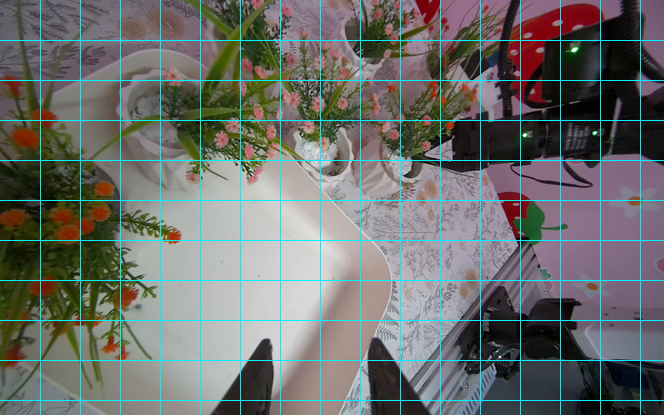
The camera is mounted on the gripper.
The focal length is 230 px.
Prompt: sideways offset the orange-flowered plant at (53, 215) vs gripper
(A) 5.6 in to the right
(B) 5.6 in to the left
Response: B

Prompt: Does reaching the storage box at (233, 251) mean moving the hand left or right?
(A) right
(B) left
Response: B

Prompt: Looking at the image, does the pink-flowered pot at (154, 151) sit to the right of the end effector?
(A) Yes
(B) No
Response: B

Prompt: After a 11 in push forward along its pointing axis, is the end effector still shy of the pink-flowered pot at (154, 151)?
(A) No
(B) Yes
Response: A

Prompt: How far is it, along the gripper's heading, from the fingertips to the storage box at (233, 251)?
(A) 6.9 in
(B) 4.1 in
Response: A

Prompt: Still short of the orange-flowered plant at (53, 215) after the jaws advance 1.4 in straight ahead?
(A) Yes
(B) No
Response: A

